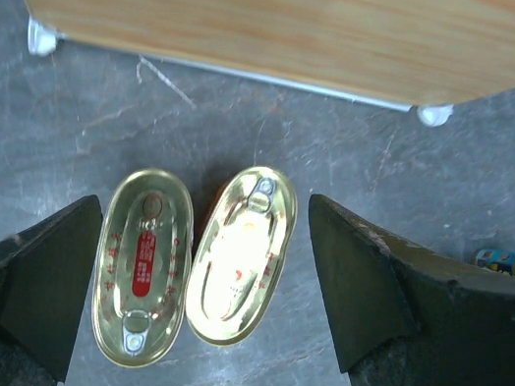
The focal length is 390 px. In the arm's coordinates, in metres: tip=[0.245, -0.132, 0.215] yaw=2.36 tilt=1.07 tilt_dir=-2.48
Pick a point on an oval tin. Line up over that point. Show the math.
Oval tin: pixel (144, 248)
Where the gripper would land: (157, 213)
Gap right in the image ≈ -0.009 m
Gap up in the image ≈ -0.028 m
Image right, in the arm's axes = (cos(yaw), sin(yaw)) = (cos(2.36), sin(2.36)) = (-0.710, 0.704)
Image up, in the arm's axes = (-sin(yaw), cos(yaw)) = (-0.704, -0.710)
Move = gap right · image right + gap up · image up = -0.009 · (-0.710, 0.704) + (-0.028) · (-0.704, -0.710) = (0.026, 0.014) m
Goal = tip + move = (0.245, -0.132) + (0.026, 0.014) = (0.271, -0.118) m
Length of the move = √(0.026² + 0.014²) = 0.030 m
Lined up before the move (within 0.02 m)? 0.030 ≥ 0.02, so no
